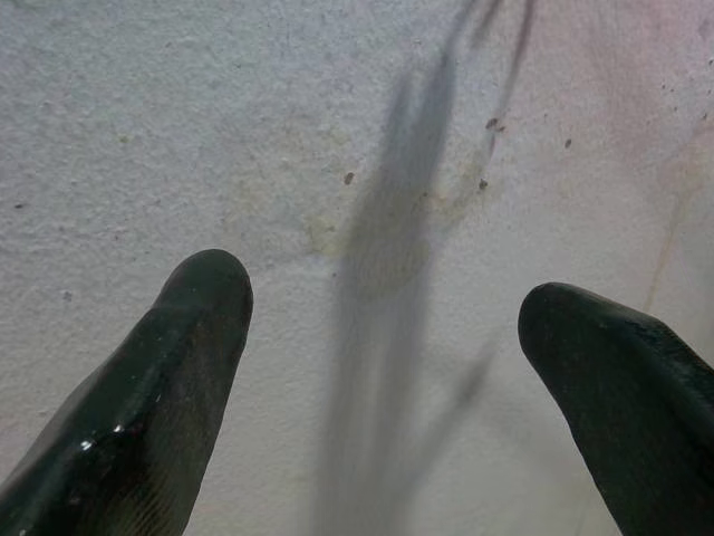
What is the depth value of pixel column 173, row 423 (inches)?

It's about 2.5 in away.

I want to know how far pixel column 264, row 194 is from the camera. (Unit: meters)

Close to 0.148 m.

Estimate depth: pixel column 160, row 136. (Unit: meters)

About 0.125 m from the camera.

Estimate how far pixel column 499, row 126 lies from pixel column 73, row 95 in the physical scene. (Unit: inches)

It's about 5.8 in.

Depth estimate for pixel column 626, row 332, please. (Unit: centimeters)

7.3 cm from the camera.

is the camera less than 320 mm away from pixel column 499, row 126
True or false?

true

